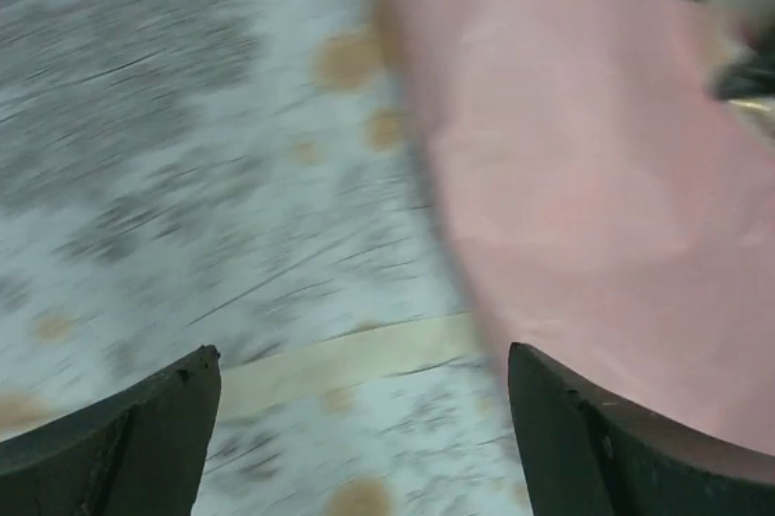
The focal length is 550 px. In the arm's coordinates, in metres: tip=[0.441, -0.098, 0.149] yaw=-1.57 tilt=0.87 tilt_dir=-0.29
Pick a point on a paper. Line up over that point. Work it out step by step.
Paper: pixel (611, 189)
Going straight down, the gripper lands at: (278, 314)
Error right in the picture ≈ 0.183 m
Error up in the picture ≈ 0.068 m
Picture right, in the arm's axes = (cos(yaw), sin(yaw)) = (cos(-1.57), sin(-1.57)) = (0.001, -1.000)
Picture up, in the arm's axes = (-sin(yaw), cos(yaw)) = (1.000, 0.001)
Move = error right × picture right + error up × picture up = 0.183 × (0.001, -1.000) + 0.068 × (1.000, 0.001) = (0.068, -0.183) m
Goal = tip + move = (0.441, -0.098) + (0.068, -0.183) = (0.509, -0.281) m
Distance to move = √(0.068² + (-0.183)²) = 0.195 m
Lined up to begin with (within 0.02 m)? 0.195 ≥ 0.02, so no
